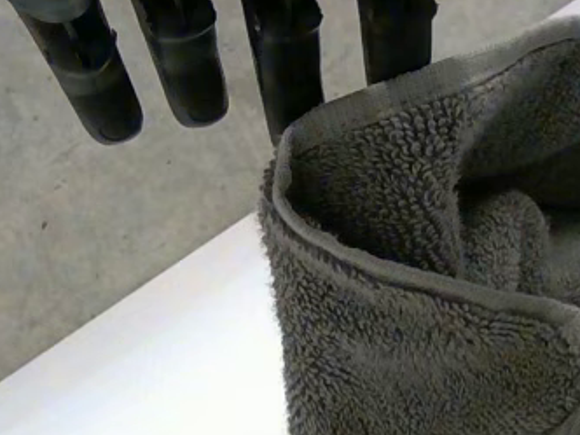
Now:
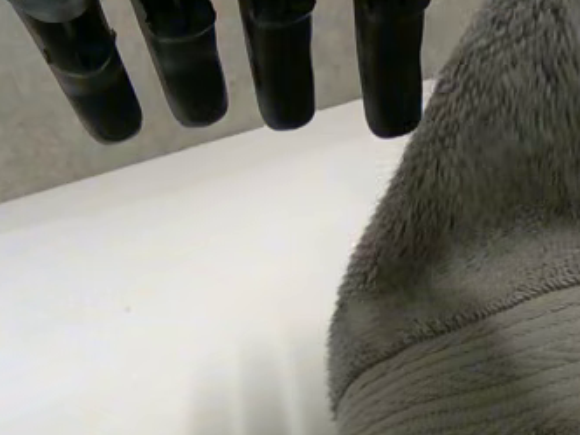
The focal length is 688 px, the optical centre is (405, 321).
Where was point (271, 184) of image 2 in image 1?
[205, 326]
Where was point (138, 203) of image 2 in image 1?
[74, 389]
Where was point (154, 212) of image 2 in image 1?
[95, 394]
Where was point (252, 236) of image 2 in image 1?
[210, 389]
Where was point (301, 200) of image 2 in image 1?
[243, 334]
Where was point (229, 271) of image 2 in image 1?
out of view
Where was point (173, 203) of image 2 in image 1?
[111, 378]
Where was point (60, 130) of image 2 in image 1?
out of view
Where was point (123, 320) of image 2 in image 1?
out of view
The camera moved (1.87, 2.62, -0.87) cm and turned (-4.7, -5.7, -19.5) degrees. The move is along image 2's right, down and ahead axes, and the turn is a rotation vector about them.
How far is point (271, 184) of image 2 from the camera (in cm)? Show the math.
Match in image 1: (205, 326)
Lens distortion: small
Without the rotation = (205, 326) rotated by (4.7, 5.7, 19.5) degrees = (294, 216)
Disparity in y = 216 - 184 = 32 px
Pixels from centre = 216 - 321 = -105 px
Depth = (focal length * move down - pixels from centre * move ahead) / disparity = (688 * 2.62 - (-105) * (-0.87)) / 32 = (1802.56 - 91.35) / 32 = 1711.21 / 32 = 53.5 cm
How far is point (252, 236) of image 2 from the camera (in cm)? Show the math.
Match in image 1: (210, 389)
Lens distortion: small
Without the rotation = (210, 389) rotated by (4.7, 5.7, 19.5) degrees = (279, 277)
Disparity in y = 277 - 236 = 41 px
Pixels from centre = 277 - 321 = -44 px
Depth = (focal length * move down - pixels from centre * move ahead) / disparity = (688 * 2.62 - (-44) * (-0.87)) / 41 = (1802.56 - 38.28) / 41 = 1764.28 / 41 = 43.0 cm
